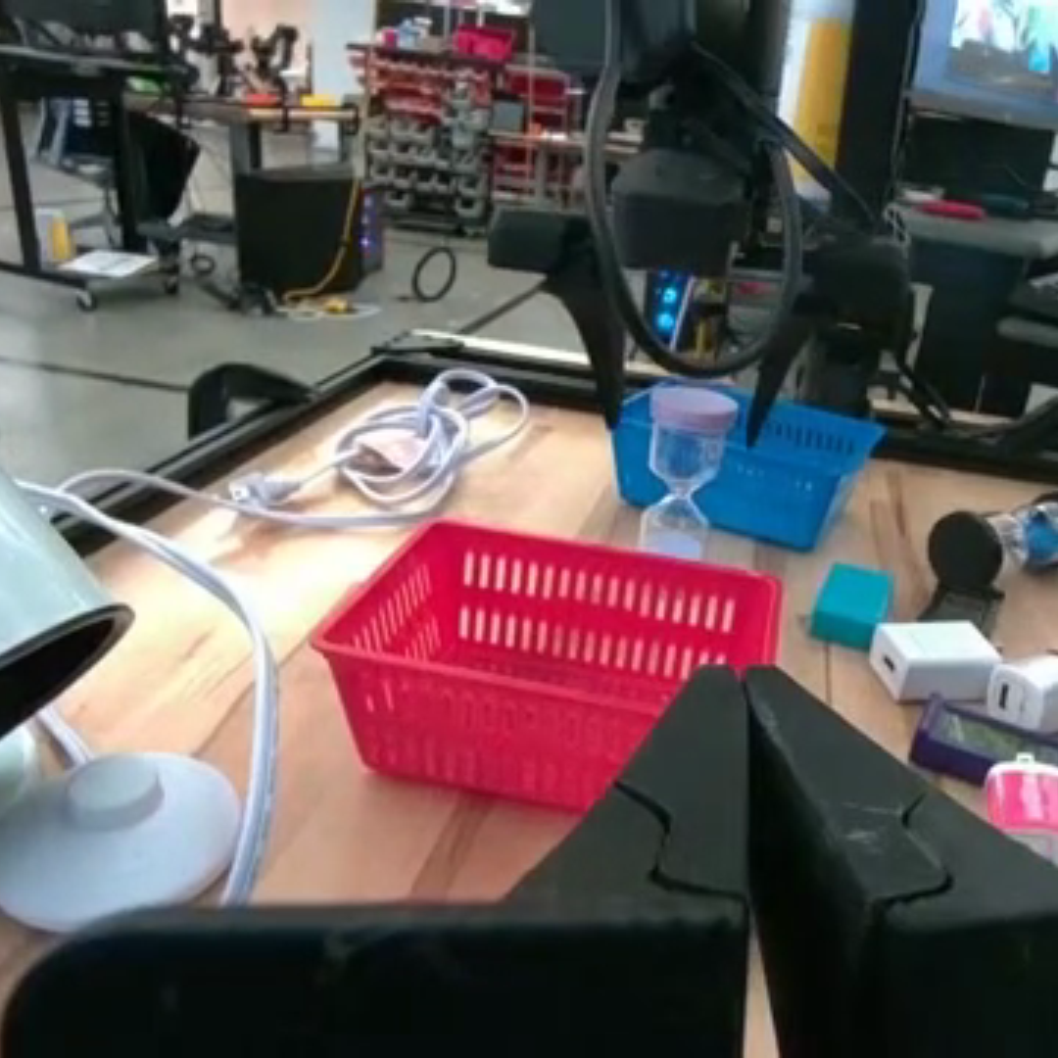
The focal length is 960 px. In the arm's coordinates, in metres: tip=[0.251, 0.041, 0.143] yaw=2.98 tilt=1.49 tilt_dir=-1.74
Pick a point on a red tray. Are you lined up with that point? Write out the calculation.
Red tray: pixel (512, 648)
Where the gripper would land if it went straight down: below the image
Error right in the image ≈ -0.061 m
Error up in the image ≈ 0.267 m
Image right, in the arm's axes = (cos(yaw), sin(yaw)) = (cos(2.98), sin(2.98)) = (-0.987, 0.161)
Image up, in the arm's axes = (-sin(yaw), cos(yaw)) = (-0.161, -0.987)
Move = error right × image right + error up × image up = -0.061 × (-0.987, 0.161) + 0.267 × (-0.161, -0.987) = (0.017, -0.273) m
Target = tip + move = (0.251, 0.041) + (0.017, -0.273) = (0.268, -0.232) m
Distance to move = √(0.017² + (-0.273)²) = 0.274 m
Lined up (within 0.02 m)? 0.274 ≥ 0.02, so no
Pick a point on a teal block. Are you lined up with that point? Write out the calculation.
Teal block: pixel (859, 589)
Where the gripper would land if it went straight down: below the image
Error right in the image ≈ 0.105 m
Error up in the image ≈ 0.343 m
Image right, in the arm's axes = (cos(yaw), sin(yaw)) = (cos(2.98), sin(2.98)) = (-0.987, 0.161)
Image up, in the arm's axes = (-sin(yaw), cos(yaw)) = (-0.161, -0.987)
Move = error right × image right + error up × image up = 0.105 × (-0.987, 0.161) + 0.343 × (-0.161, -0.987) = (-0.159, -0.322) m
Target = tip + move = (0.251, 0.041) + (-0.159, -0.322) = (0.092, -0.281) m
Distance to move = √((-0.159)² + (-0.322)²) = 0.359 m
Lined up (within 0.02 m)? 0.359 ≥ 0.02, so no
